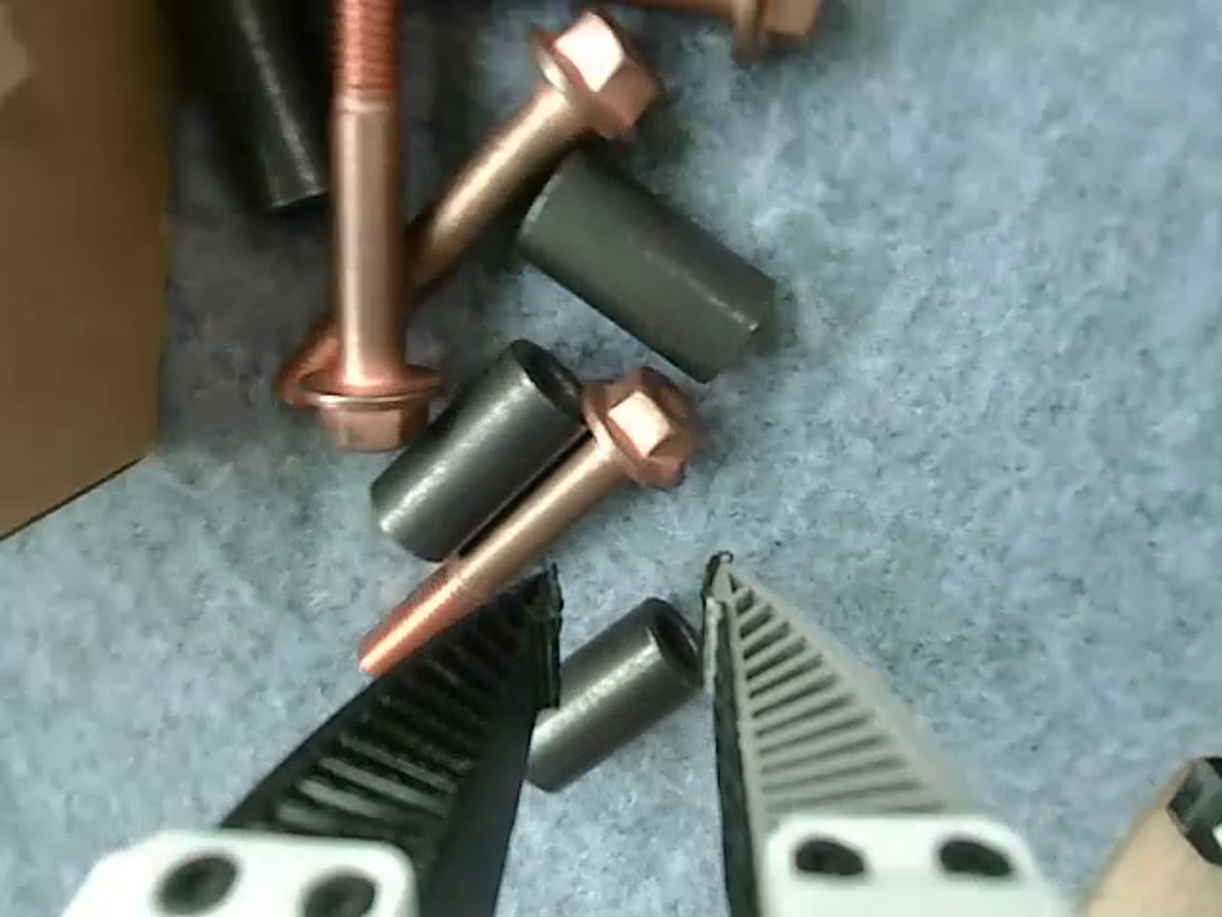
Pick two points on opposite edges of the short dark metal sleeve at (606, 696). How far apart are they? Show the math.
True span ≈ 1.7 cm
Endpoints: (573, 652), (636, 736)
Span in the image = sqrt((636 - 573)^2 + (736 - 652)^2) = 105 px
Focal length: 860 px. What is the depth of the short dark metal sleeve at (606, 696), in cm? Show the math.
Distance from the camera = focal length * true span / span in the image = 860 * 1.7 / 105 = 13.9 cm
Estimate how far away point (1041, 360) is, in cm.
12.9
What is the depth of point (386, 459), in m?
0.147
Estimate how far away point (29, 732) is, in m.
0.178
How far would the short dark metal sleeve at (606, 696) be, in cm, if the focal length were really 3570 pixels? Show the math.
Distance from the camera = focal length * true span / span in the image = 3570 * 1.7 / 105 = 57.8 cm
